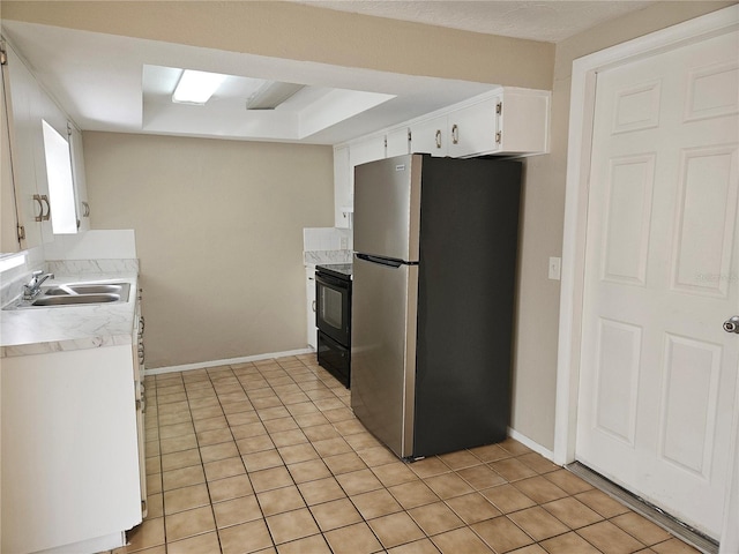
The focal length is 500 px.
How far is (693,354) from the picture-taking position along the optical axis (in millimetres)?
2072

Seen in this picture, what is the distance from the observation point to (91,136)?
12.6 ft

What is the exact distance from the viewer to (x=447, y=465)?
273cm

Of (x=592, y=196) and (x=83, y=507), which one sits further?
(x=592, y=196)

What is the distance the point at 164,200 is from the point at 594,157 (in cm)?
329

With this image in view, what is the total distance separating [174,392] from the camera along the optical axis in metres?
3.81

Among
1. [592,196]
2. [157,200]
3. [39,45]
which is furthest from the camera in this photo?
[157,200]

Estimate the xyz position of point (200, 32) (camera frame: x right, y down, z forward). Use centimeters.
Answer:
(-65, -94, 192)

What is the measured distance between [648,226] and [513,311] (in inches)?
35.8

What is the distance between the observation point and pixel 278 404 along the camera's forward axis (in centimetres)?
358

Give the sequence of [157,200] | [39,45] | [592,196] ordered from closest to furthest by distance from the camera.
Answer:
[39,45]
[592,196]
[157,200]

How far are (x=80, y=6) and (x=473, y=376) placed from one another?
97.2 inches

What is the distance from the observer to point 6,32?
1750mm

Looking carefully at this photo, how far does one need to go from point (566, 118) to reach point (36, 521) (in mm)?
2953

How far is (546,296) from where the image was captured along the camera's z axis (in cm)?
273

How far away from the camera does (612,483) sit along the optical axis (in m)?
2.49

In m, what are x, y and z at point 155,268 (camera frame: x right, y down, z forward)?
(-1.80, -0.07, 4.17)

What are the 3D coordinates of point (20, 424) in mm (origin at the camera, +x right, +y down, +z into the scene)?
(-1316, 555, 1872)

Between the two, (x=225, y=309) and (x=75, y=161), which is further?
(x=225, y=309)

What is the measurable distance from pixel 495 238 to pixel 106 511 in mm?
2248

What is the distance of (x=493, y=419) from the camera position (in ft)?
9.64

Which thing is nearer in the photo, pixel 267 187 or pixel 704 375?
pixel 704 375

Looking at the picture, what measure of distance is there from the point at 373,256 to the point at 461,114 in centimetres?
95
